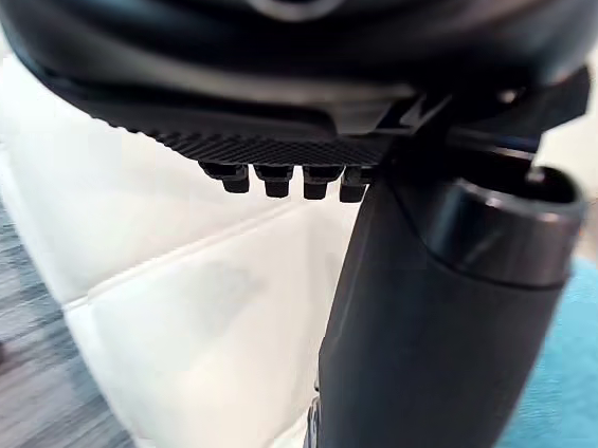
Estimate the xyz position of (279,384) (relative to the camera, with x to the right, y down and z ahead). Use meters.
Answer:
(-0.017, 0.138, 0.267)

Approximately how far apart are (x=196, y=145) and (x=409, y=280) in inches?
1.97

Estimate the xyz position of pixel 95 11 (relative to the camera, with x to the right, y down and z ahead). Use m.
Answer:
(-0.024, -0.026, 0.039)

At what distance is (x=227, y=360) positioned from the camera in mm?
252

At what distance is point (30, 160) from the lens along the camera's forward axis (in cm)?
24.5

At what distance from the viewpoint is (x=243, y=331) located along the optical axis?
10.27 inches

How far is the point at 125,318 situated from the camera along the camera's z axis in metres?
0.252

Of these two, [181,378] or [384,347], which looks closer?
[384,347]

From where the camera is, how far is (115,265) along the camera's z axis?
24.7cm

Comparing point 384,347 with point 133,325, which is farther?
point 133,325

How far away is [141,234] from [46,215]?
0.255 ft

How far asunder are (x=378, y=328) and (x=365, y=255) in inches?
0.54

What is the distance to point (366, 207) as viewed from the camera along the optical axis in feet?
0.206

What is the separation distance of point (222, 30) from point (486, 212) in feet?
0.138

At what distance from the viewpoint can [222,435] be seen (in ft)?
0.816

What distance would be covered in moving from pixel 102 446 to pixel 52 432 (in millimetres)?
83

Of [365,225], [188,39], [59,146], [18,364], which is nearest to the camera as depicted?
[188,39]

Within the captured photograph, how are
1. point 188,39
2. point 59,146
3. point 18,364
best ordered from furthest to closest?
point 18,364, point 59,146, point 188,39

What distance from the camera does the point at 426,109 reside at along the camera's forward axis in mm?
48

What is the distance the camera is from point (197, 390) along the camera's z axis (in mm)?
247

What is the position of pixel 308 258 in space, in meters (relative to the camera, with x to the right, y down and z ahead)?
(0.009, 0.034, 0.313)

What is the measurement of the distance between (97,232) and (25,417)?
49.8 centimetres

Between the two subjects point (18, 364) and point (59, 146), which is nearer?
point (59, 146)
